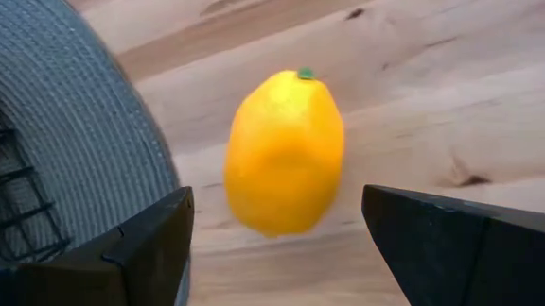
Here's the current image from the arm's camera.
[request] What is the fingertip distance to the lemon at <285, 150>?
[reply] I'd put it at 1.7 cm.
